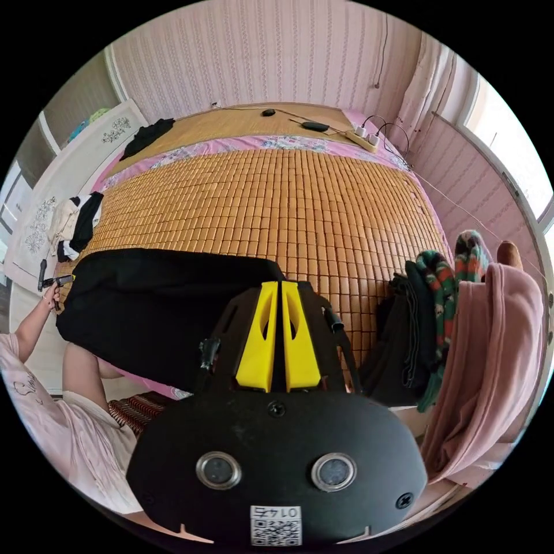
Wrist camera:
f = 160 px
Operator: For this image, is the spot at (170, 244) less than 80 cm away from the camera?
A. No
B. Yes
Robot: B
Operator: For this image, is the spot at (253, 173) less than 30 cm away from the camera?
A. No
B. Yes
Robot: A
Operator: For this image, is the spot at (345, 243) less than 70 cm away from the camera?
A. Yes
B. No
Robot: A
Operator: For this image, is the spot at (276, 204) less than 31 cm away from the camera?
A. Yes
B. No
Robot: B
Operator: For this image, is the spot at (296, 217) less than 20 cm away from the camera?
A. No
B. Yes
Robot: A
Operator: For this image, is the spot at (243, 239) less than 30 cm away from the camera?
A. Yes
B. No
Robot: B
